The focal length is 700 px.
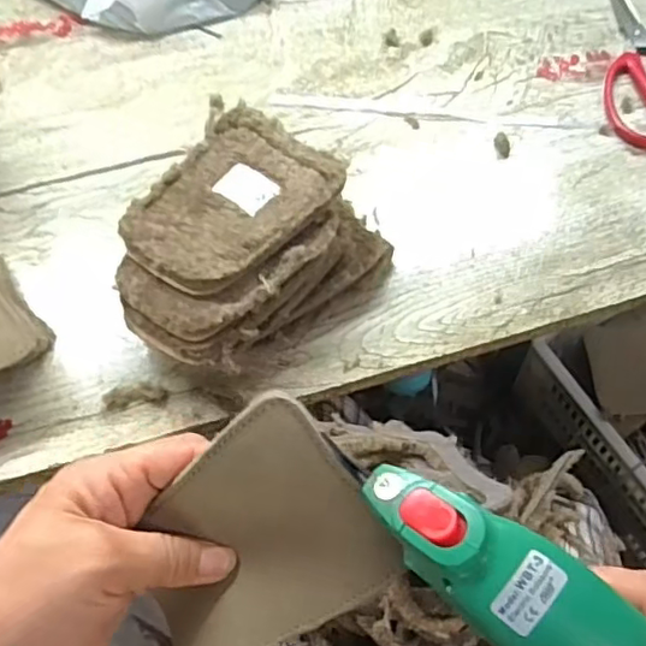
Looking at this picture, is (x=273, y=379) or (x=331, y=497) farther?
(x=273, y=379)

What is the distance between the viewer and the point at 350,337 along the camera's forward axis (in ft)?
1.539

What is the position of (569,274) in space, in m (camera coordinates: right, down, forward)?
(0.176, -0.034, 0.489)

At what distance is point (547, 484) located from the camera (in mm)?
479

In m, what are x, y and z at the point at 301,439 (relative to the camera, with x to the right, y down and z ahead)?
(-0.008, 0.044, 0.257)

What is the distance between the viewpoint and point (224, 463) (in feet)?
0.887

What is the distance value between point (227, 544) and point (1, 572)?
0.270 ft

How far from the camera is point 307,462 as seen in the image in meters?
0.258

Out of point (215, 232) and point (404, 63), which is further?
point (404, 63)

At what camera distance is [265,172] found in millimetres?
457

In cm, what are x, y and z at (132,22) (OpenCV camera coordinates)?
(-14.6, -23.2, 60.7)

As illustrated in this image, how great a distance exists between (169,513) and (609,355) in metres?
0.745

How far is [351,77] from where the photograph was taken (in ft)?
1.951

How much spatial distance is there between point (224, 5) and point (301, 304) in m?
0.307

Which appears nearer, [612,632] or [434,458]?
[612,632]

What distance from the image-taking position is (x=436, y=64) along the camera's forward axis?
601 millimetres

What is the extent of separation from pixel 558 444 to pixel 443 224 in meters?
0.514

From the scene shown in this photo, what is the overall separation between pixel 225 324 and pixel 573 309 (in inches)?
9.36

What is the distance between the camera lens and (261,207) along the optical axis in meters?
0.442

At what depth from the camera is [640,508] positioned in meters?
0.808

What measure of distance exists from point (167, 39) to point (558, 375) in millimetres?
545

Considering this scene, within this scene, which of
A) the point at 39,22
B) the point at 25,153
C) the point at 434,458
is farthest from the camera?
the point at 39,22

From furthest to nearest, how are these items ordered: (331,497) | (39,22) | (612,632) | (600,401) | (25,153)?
(600,401) → (39,22) → (25,153) → (331,497) → (612,632)
